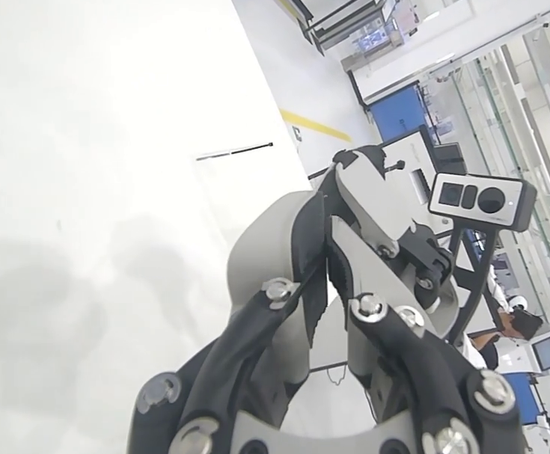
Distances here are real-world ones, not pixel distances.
Between point (100,262) and point (40,70), what's the distance?

0.133 m

Along the viewing direction, how far away is point (539,114)?

3.880 m

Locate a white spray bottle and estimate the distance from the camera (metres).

I don't see any white spray bottle in this image.

what is distance of the thin black strip to the camera

0.407 m

